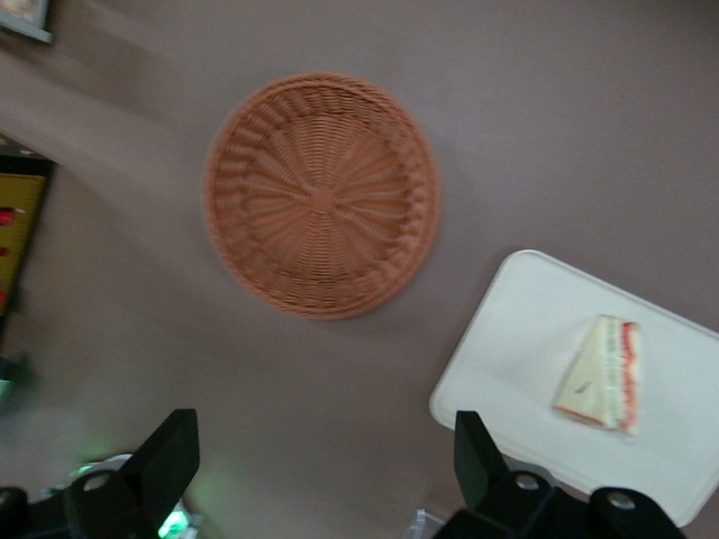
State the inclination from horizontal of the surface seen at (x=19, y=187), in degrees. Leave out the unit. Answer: 88
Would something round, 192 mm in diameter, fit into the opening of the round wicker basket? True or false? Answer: true
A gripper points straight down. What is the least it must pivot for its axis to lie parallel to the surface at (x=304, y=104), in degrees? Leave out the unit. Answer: 33
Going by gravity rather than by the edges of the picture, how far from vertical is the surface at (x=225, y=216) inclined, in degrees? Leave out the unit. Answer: 35
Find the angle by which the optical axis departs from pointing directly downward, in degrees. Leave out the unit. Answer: 12
